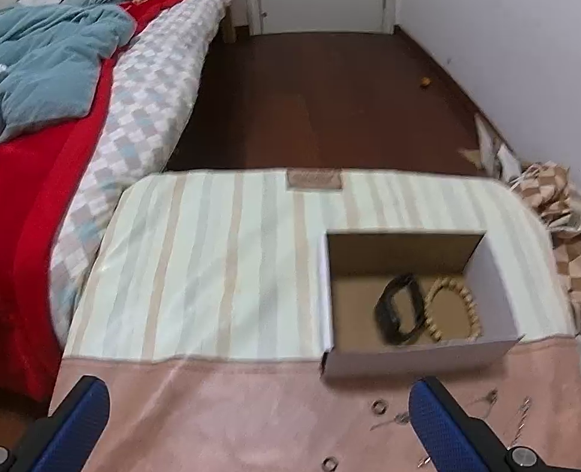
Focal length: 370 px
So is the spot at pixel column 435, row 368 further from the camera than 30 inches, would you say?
Nope.

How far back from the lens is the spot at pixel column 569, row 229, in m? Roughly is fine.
0.69 metres.

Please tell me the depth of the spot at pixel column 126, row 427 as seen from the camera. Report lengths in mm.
283 millimetres.

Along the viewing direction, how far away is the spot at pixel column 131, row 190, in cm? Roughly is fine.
49 centimetres.

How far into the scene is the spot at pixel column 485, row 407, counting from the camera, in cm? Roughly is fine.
29 centimetres.

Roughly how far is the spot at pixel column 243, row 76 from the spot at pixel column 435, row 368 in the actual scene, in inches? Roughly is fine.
67 inches.

